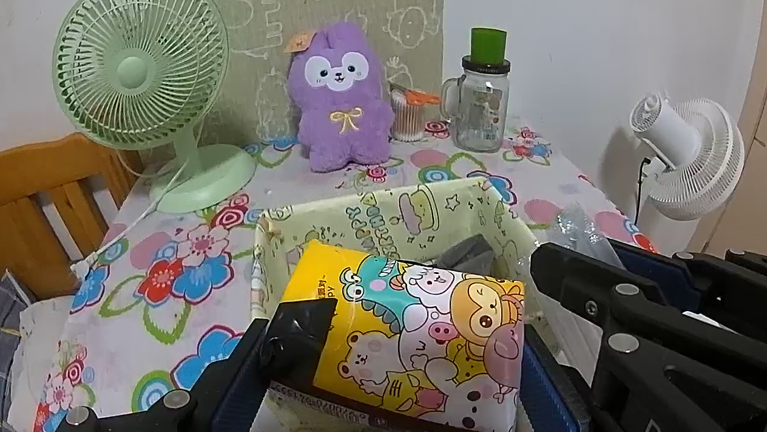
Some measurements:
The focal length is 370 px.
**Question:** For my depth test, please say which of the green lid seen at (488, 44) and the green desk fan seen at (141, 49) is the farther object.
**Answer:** The green lid.

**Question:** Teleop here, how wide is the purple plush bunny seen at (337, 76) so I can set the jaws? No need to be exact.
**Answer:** Approx. 121 mm.

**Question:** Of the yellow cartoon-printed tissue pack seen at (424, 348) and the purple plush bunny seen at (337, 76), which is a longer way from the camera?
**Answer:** The purple plush bunny.

